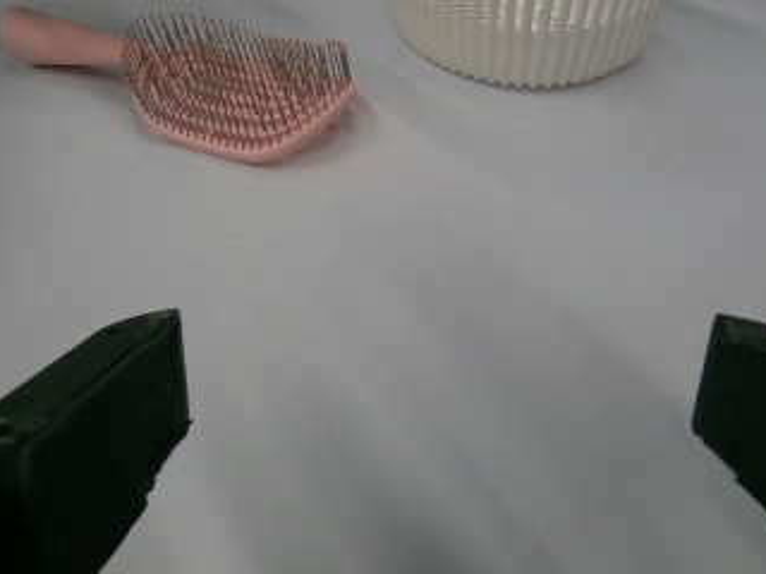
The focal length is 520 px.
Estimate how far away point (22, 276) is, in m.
0.21
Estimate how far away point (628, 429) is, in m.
0.15
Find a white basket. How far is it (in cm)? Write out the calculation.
Location: (513, 41)
Edge pixels: (410, 44), (642, 44)
Size in pixels = 642 - 410 = 232 px
Actual size ≈ 11.6 cm
Distance from the camera = focal length × actual size / size in pixels = 520 × 11.6 / 232 = 26.0 cm
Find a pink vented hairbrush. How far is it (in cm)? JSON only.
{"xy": [240, 89], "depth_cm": 25.7}
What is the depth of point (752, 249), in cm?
18.8
